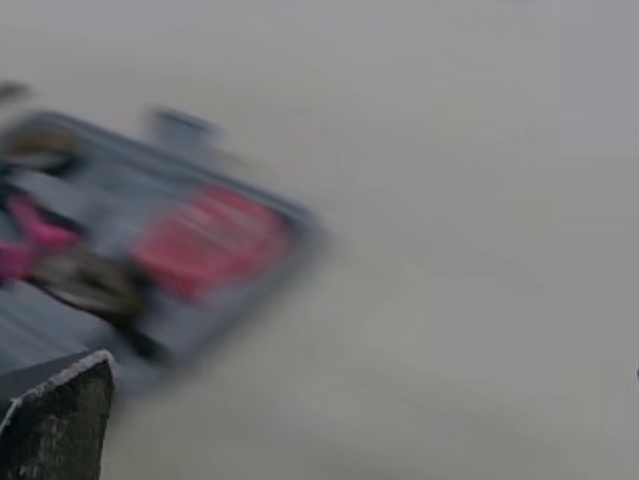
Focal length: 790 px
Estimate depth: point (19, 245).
roughly 336mm
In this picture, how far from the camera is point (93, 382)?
roughly 95mm
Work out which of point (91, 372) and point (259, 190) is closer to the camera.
point (91, 372)
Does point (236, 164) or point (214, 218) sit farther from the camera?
point (236, 164)
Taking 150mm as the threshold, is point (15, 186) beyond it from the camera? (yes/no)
yes
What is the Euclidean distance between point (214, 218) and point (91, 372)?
roughly 247mm
